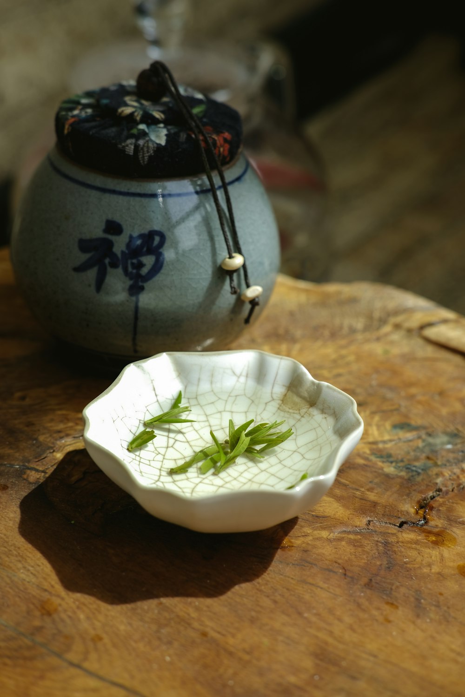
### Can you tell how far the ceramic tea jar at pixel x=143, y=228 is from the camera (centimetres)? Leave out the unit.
37.3

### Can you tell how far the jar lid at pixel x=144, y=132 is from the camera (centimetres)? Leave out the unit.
37.0

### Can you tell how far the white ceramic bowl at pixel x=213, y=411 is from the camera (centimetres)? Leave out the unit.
37.6

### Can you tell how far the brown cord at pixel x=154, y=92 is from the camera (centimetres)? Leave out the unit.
38.7

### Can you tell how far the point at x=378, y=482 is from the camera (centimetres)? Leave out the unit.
37.4

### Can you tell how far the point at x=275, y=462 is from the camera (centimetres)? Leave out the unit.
35.6

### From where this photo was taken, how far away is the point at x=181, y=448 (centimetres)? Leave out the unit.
36.2

